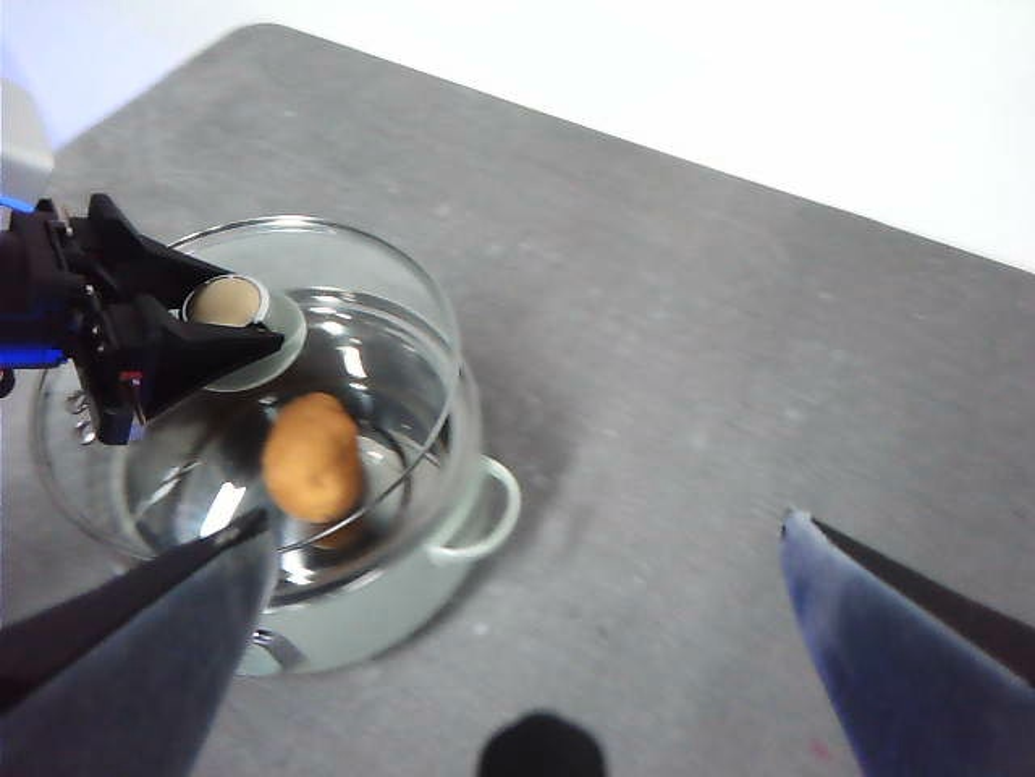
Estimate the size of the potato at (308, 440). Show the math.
Real span ≈ 9.1 cm
Edge pixels: (301, 395), (321, 525)
Apparent span = √((321 - 301)² + (525 - 395)²) = 132 px
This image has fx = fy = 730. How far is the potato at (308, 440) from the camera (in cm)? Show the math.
Distance = focal length × real span / apparent span = 730 × 9.1 / 132 = 50.3 cm
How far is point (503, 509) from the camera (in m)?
0.465
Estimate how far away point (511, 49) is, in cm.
83.1
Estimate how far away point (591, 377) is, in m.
0.651
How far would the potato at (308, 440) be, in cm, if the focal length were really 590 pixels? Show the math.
Distance = focal length × real span / apparent span = 590 × 9.1 / 132 = 40.7 cm
